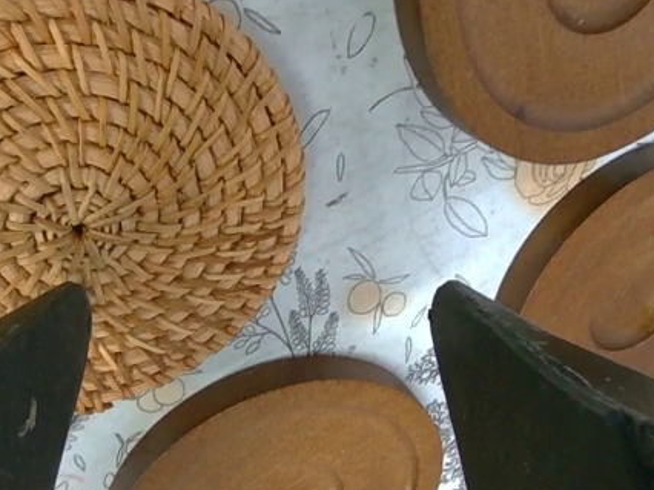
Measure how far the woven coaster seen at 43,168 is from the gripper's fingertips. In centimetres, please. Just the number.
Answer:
5.4
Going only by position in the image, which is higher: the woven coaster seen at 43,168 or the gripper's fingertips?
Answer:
the woven coaster seen at 43,168
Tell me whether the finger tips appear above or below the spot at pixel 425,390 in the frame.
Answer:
above
